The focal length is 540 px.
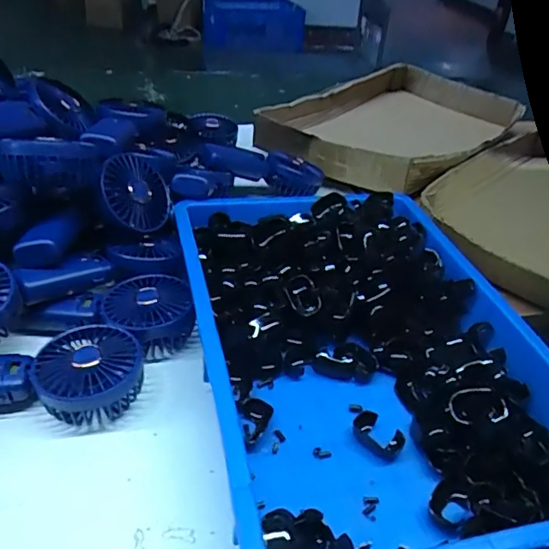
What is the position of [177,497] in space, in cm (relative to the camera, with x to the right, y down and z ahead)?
(-7.2, 16.5, 40.1)

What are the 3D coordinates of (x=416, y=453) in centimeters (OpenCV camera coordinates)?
(11.7, 14.7, 44.5)

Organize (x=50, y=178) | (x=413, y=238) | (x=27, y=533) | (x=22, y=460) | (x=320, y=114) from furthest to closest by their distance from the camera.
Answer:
(x=320, y=114), (x=413, y=238), (x=50, y=178), (x=22, y=460), (x=27, y=533)

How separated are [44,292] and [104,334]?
0.260ft

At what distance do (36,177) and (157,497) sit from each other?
323 millimetres

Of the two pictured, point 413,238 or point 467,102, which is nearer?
point 413,238

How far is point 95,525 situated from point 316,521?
6.06 inches

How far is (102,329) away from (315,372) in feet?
0.65

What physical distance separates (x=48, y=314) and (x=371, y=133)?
83.5 centimetres

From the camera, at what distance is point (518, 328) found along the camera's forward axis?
491 millimetres

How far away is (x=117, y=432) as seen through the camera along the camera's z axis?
44.3cm

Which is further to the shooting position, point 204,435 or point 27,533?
point 204,435

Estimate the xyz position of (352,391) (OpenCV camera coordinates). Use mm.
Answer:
(72, 108, 499)

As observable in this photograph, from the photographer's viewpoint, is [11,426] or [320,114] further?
[320,114]

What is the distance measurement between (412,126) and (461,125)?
0.11 meters

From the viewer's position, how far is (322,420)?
469 mm

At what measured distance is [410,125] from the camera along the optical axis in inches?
47.68

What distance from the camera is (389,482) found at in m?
0.42

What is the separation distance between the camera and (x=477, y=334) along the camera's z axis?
20.28 inches

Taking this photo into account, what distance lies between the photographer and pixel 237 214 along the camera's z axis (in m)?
0.62

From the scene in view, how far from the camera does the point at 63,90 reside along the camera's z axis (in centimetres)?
65.8

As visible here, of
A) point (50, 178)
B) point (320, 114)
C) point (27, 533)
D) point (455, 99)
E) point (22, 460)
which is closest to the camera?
point (27, 533)

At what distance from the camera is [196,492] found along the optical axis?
0.40 m
